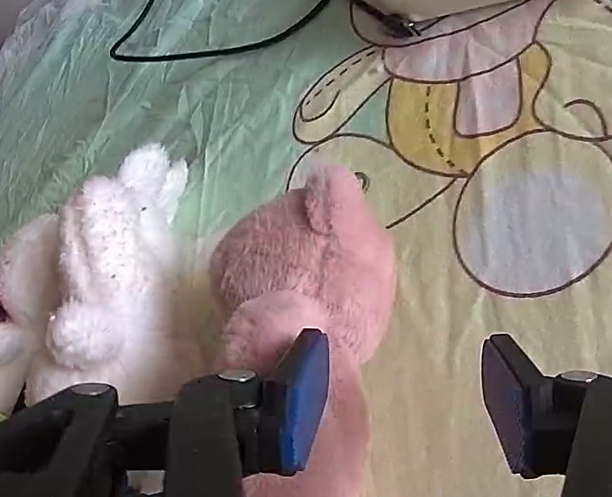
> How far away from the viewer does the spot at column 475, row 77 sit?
Measured from the camera, the spot at column 475, row 77 is 270 mm away.
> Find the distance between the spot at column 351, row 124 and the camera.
Measured from the camera, the spot at column 351, row 124 is 306 mm away.
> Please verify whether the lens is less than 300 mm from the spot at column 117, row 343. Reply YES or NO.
YES.
